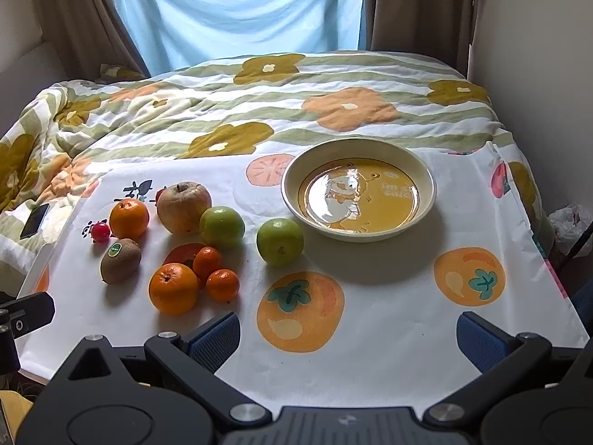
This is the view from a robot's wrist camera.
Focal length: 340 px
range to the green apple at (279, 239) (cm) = 35.2
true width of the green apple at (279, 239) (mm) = 51
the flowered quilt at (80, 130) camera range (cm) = 92.8
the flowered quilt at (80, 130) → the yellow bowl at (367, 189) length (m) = 1.168
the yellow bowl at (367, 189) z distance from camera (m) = 0.457
